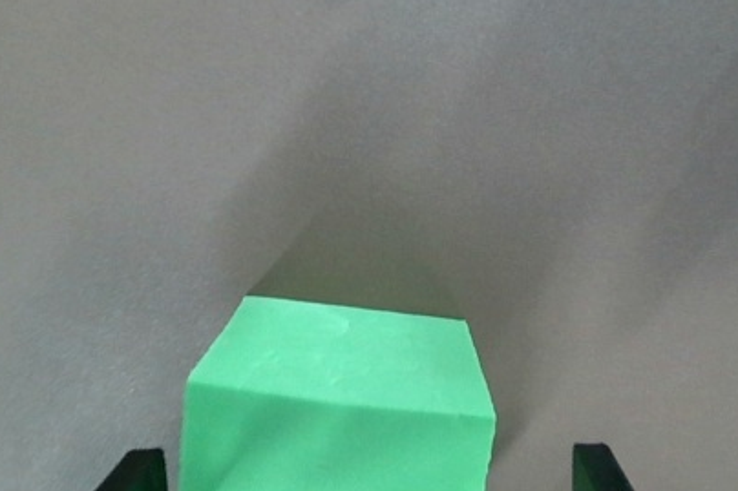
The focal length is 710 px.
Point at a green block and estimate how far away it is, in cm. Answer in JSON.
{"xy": [337, 437], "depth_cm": 13.8}
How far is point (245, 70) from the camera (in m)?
0.186
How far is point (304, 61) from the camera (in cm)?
18.6
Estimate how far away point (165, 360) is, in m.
0.197
